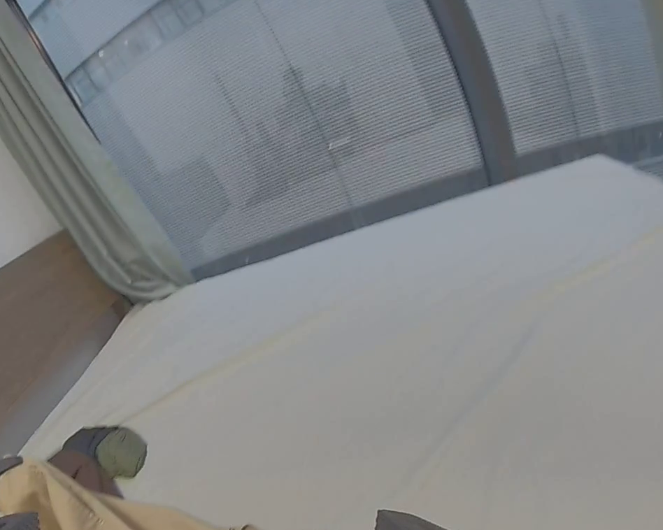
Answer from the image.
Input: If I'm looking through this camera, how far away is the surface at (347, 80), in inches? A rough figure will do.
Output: The camera is 50in from the surface at (347, 80).
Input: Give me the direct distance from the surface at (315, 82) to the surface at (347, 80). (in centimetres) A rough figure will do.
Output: Straight line: 11cm.
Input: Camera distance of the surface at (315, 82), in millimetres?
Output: The depth is 1264mm.
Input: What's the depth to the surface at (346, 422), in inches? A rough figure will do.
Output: The surface at (346, 422) sits about 21in away.
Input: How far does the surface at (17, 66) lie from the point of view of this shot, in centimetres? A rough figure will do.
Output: 97cm, roughly.
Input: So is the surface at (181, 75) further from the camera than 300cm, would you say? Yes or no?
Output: No.
